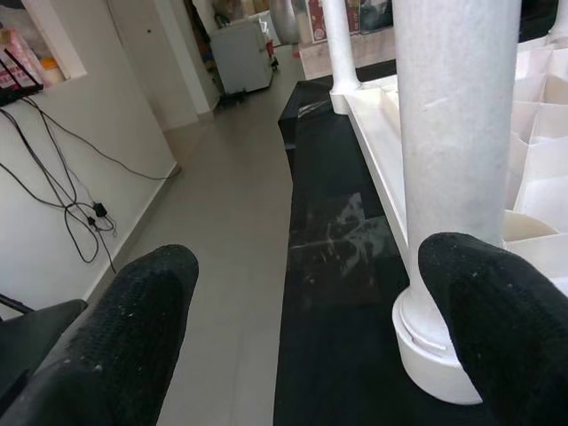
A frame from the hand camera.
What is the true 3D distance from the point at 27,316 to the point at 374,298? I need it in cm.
Approx. 111.0 cm.
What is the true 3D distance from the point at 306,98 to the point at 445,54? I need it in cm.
Approx. 71.5 cm.
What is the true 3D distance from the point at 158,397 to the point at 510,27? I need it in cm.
Approx. 14.0 cm.
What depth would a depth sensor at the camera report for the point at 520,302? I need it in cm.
Approx. 6.7 cm.
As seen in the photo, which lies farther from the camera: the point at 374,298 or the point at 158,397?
The point at 374,298.
